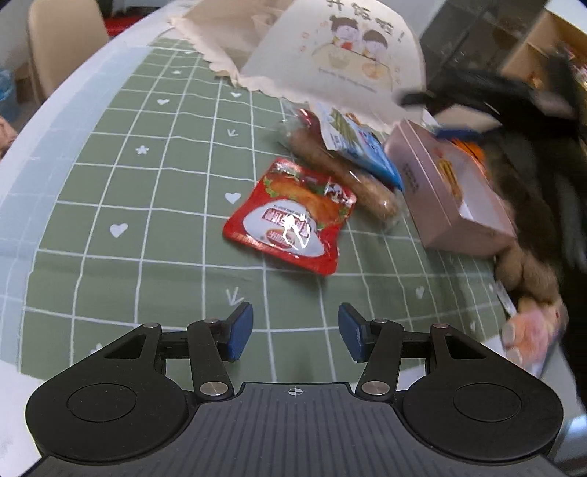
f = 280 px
Input: The red snack pouch is how far from the camera?
A) 12.4 cm B) 22.7 cm C) 41.5 cm
Output: B
Input: Does the red snack pouch fit in 6 cm of space side to side?
A) Yes B) No
Output: B
Input: What is the depth value of the pink box?
A) 13.3 cm B) 29.0 cm
Output: B
